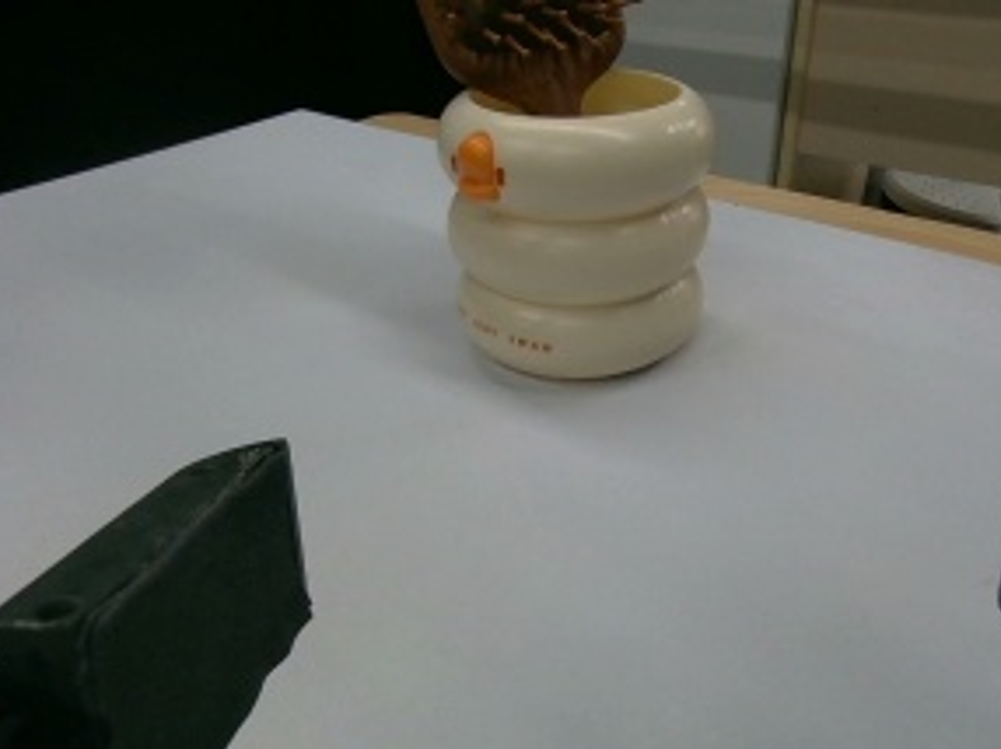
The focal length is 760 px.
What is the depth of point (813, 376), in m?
0.306
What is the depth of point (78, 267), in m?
0.397
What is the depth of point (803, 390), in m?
0.297
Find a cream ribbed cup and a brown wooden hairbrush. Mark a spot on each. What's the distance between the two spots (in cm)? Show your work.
Cream ribbed cup: pixel (575, 222), depth ≈ 26.4 cm
Brown wooden hairbrush: pixel (526, 43), depth ≈ 27.3 cm
Offset across the image ≈ 6.9 cm
Depth offset = 27.3 − 26.4 = 0.9 cm
Distance = √(offset across the image² + depth offset²) = √(6.9² + 0.9²) = 7.0 cm
